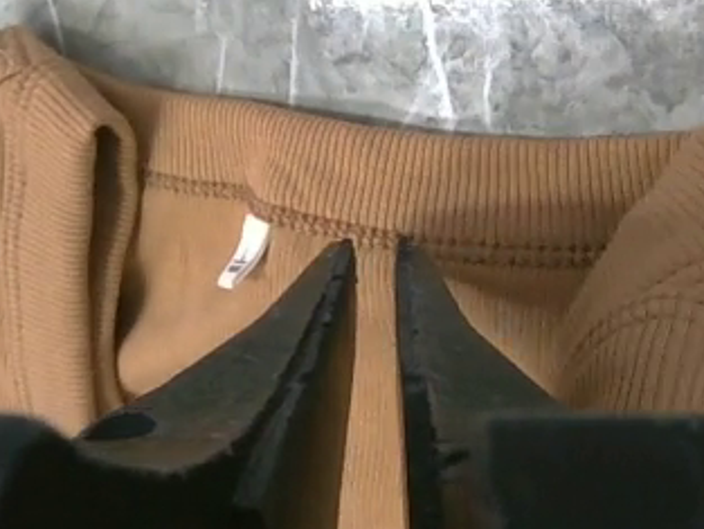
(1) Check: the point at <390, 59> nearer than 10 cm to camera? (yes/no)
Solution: no
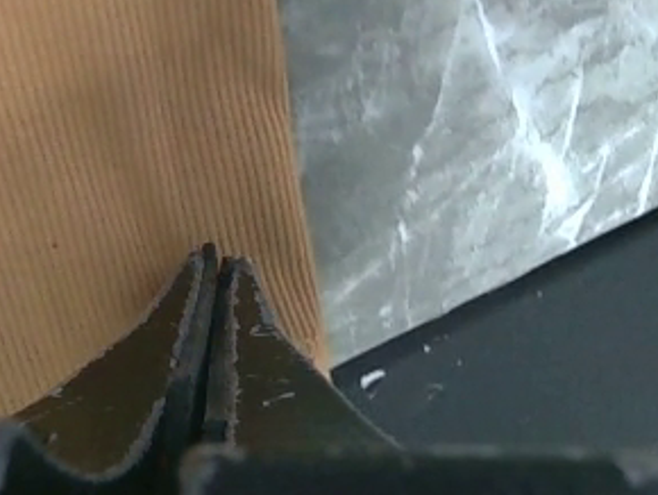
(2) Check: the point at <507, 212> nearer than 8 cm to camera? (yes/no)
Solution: no
